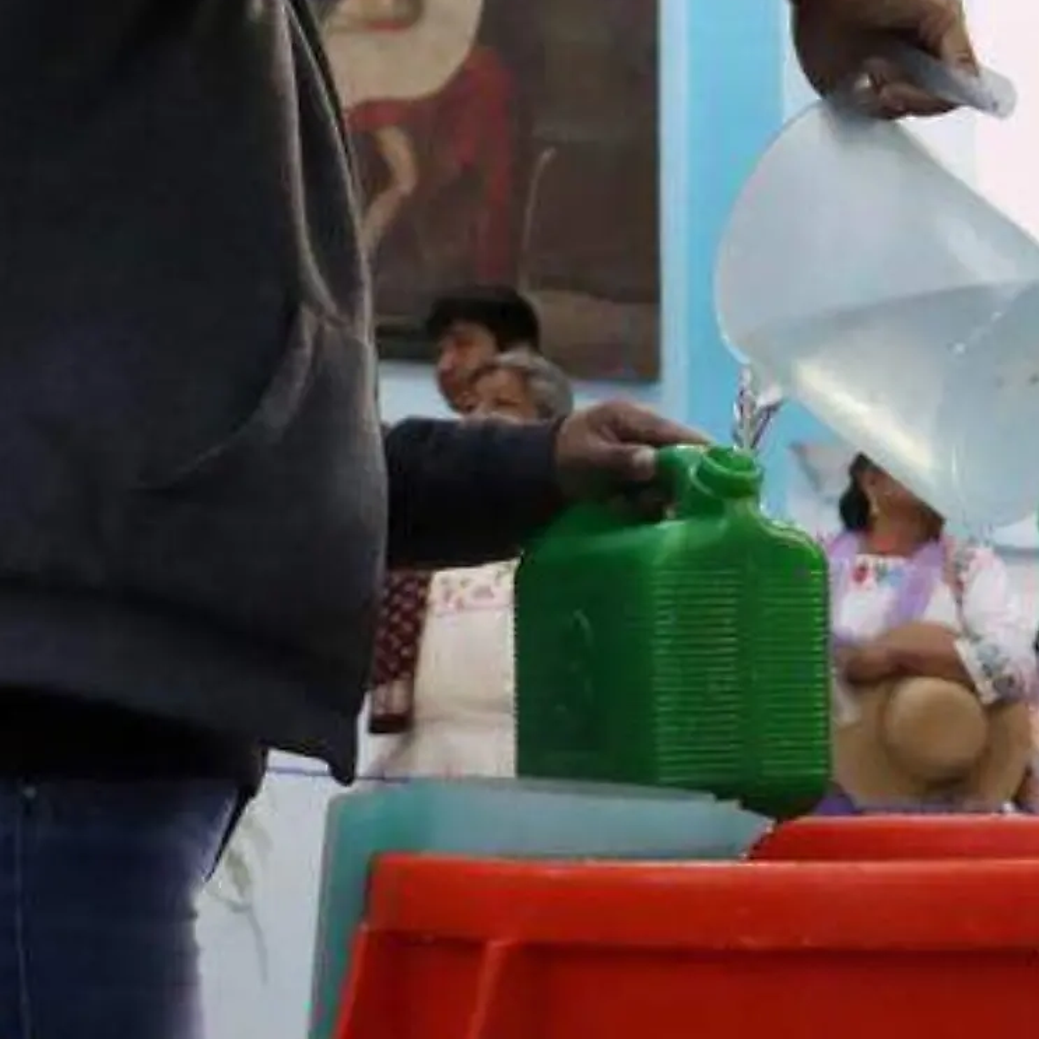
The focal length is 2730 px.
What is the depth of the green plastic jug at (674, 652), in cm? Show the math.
Edges: (671, 445), (671, 789)
Actual span ≈ 17.4 cm
Span in the image = 789 − 445 = 344 px
Distance from the camera = focal length × actual span / span in the image = 2730 × 17.4 / 344 = 138.1 cm
